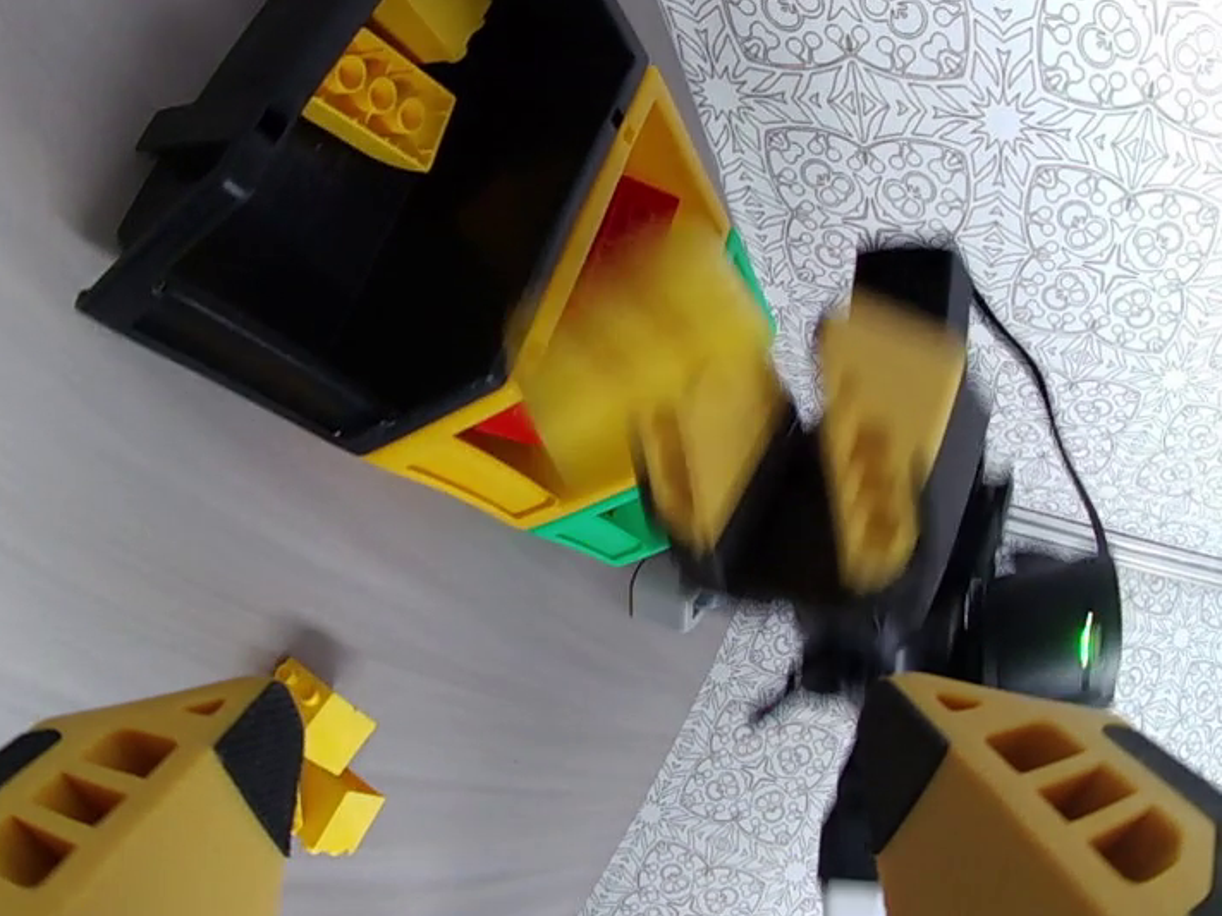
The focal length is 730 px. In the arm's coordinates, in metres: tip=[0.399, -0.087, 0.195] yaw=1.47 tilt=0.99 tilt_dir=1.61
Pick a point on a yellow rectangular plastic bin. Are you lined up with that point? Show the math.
Yellow rectangular plastic bin: pixel (449, 470)
Going straight down, the gripper lands at: (68, 429)
Gap right in the image ~ 0.130 m
Gap up in the image ~ -0.049 m
Image right, in the arm's axes = (cos(yaw), sin(yaw)) = (cos(1.47), sin(1.47)) = (0.101, 0.995)
Image up, in the arm's axes = (-sin(yaw), cos(yaw)) = (-0.995, 0.101)
Move = gap right * image right + gap up * image up = 0.130 * (0.101, 0.995) + (-0.049) * (-0.995, 0.101) = (0.062, 0.124) m
New position = tip + move = (0.399, -0.087) + (0.062, 0.124) = (0.461, 0.037) m
Distance to move = sqrt(0.062**2 + 0.124**2) = 0.139 m
Lined up (within 0.02 m)? 0.139 >= 0.02, so no
